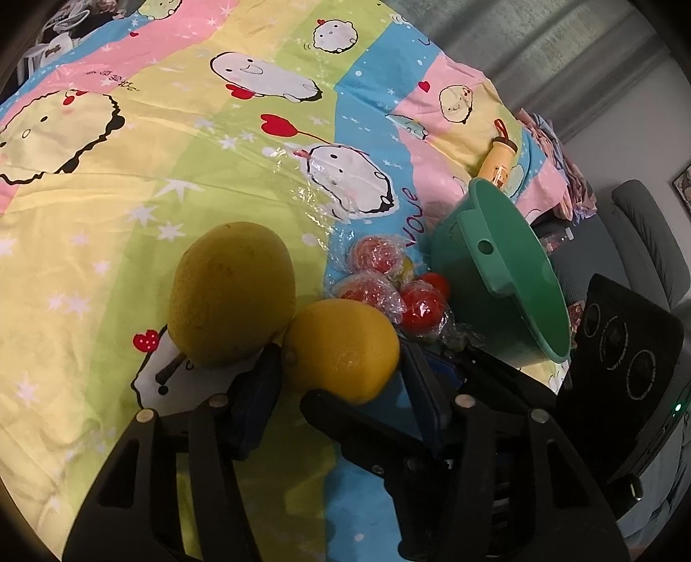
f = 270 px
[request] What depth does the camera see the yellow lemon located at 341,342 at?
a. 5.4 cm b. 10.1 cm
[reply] b.
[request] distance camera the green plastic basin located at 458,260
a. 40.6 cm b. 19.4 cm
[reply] b.
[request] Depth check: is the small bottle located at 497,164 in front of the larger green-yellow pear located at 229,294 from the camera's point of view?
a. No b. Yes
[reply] a.
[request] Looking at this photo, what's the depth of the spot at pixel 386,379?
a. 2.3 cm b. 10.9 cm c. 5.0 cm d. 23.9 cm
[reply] b.
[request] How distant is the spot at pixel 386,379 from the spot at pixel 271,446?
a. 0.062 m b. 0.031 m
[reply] a.
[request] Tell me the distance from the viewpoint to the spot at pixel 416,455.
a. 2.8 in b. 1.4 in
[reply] a.
